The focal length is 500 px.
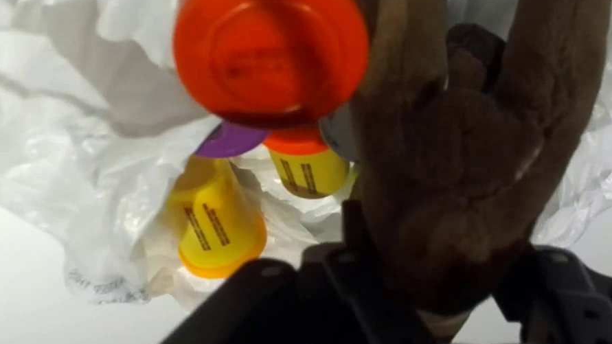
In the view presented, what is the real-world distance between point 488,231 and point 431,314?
2.6 centimetres

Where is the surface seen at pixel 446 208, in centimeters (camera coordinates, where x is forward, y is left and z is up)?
(11.9, -3.3, -0.9)

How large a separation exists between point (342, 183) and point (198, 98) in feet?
0.48

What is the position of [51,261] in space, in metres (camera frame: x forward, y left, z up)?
(0.343, 0.168, -0.059)

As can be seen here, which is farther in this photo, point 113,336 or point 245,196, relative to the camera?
point 113,336

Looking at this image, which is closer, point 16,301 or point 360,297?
point 360,297

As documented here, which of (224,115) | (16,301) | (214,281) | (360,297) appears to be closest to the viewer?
(360,297)

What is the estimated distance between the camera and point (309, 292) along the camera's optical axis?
121 millimetres

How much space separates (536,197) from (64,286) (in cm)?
34.3

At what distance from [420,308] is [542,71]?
65 millimetres

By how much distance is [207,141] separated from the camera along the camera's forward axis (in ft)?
0.63

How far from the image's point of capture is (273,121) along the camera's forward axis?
12.7 cm

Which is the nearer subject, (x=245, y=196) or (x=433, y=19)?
(x=433, y=19)

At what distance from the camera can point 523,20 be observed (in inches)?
4.88

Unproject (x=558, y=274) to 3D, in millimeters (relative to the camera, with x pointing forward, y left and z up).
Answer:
(116, -59, -24)

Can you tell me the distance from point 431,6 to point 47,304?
14.27 inches

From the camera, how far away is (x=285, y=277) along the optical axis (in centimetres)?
11.7

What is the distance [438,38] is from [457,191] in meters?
0.04

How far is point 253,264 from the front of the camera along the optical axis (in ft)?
0.40

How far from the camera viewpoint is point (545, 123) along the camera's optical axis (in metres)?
0.12

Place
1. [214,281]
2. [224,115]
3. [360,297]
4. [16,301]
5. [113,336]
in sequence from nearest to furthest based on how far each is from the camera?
[360,297] → [224,115] → [214,281] → [16,301] → [113,336]

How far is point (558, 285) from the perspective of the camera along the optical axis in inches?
4.27

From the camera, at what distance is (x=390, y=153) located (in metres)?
0.13
